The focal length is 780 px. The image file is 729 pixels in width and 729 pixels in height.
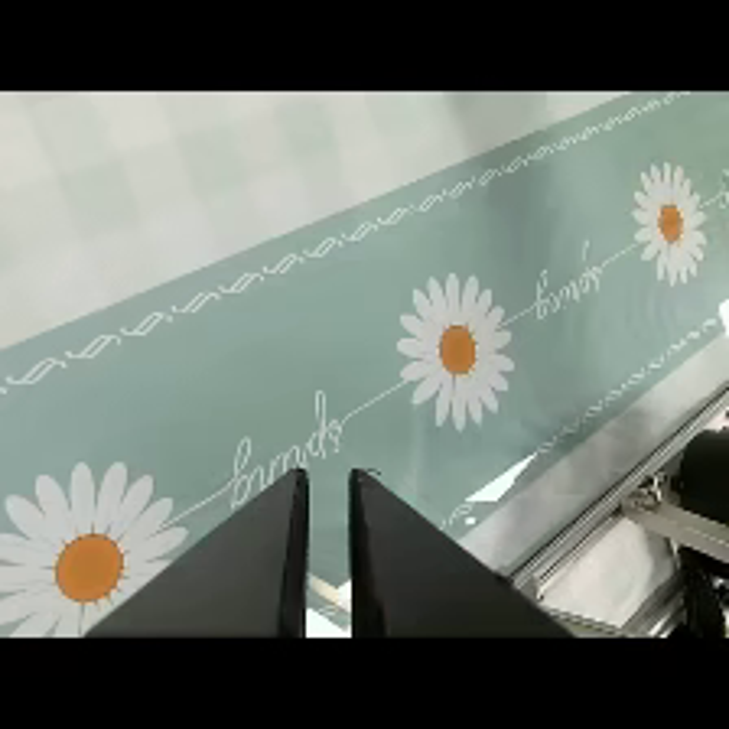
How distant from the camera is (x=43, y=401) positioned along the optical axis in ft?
1.362

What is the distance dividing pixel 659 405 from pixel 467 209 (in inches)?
11.23

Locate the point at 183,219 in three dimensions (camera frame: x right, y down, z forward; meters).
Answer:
(-0.093, -0.094, 0.466)

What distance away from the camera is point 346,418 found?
0.527 m

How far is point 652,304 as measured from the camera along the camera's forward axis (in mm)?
735

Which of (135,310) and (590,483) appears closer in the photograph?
(135,310)

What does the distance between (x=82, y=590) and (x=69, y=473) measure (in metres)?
0.064

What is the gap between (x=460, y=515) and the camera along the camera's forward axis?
58.3 cm

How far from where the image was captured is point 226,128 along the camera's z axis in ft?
1.589

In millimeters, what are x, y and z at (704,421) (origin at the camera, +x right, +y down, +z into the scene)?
(352, 43, 754)

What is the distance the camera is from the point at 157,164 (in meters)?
0.458

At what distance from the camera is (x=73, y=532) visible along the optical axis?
420mm

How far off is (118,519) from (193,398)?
0.081 m

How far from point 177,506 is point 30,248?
0.164 m

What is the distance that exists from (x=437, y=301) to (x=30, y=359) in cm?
29.3

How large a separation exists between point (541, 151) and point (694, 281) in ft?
0.786

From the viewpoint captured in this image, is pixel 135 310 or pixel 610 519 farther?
pixel 610 519

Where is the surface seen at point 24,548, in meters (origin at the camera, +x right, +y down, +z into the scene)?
(-0.164, 0.089, 0.406)

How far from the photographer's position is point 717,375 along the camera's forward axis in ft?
2.588

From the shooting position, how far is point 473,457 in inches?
23.35
